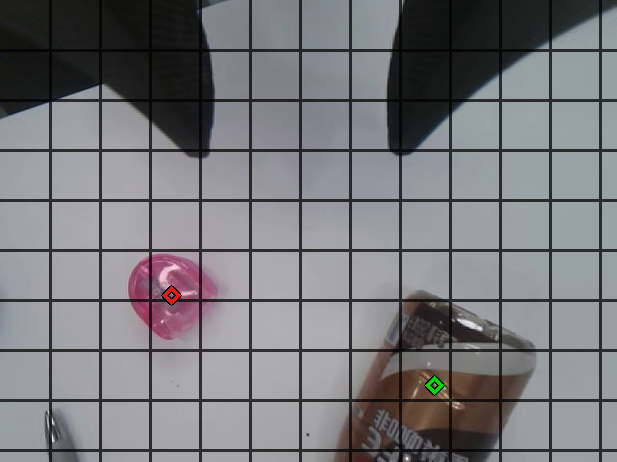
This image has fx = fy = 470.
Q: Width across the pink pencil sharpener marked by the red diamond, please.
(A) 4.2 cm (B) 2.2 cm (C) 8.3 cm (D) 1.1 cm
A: A
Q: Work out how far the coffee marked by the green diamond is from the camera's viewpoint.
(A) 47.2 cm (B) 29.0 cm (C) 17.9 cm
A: C
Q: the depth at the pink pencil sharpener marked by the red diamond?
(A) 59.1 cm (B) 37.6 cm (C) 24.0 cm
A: C
